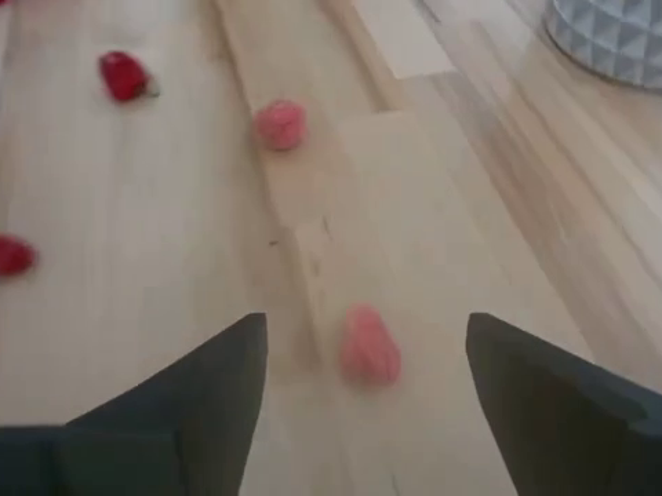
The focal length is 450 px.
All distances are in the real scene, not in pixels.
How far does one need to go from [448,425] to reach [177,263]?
0.132 metres

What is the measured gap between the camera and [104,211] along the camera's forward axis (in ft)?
0.704

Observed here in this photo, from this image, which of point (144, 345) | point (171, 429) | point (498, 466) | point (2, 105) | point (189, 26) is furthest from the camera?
point (189, 26)

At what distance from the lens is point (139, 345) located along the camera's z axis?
0.588 ft

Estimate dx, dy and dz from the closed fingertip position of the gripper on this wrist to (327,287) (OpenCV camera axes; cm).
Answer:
(-1.2, -0.2, 8.7)

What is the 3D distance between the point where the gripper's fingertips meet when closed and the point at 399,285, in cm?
9.1

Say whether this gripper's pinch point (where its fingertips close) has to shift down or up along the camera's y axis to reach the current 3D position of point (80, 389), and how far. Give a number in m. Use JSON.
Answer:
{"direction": "down", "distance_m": 0.035}

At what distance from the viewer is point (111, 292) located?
19.1 cm

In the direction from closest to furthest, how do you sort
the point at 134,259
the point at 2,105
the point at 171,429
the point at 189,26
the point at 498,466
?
the point at 171,429, the point at 498,466, the point at 134,259, the point at 2,105, the point at 189,26

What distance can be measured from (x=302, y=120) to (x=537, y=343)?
18.5cm

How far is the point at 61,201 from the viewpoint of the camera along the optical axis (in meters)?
0.217

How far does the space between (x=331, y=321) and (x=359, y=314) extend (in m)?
0.021

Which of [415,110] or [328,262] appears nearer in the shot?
[328,262]

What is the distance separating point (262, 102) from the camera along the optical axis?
0.855 feet

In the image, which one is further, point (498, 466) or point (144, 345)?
point (144, 345)

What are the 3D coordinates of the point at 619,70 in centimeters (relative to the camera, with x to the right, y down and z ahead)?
(17.7, -10.9, 27.2)

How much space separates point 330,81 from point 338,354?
0.564 feet

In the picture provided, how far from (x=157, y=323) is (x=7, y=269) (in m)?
0.071

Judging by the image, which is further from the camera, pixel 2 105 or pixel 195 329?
pixel 2 105

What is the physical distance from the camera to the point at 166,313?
0.187 meters

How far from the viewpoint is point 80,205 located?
0.216m

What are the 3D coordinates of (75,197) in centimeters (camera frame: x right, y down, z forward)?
(-12.6, -2.5, 21.9)

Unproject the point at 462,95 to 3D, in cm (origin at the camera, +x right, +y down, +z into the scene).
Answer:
(7.9, -9.2, 26.9)

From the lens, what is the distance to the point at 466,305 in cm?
19.3

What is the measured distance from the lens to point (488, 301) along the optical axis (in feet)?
0.640

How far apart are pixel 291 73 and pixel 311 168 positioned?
8.0 centimetres

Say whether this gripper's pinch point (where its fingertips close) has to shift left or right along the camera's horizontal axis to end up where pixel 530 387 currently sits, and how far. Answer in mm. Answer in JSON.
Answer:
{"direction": "right", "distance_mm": 25}
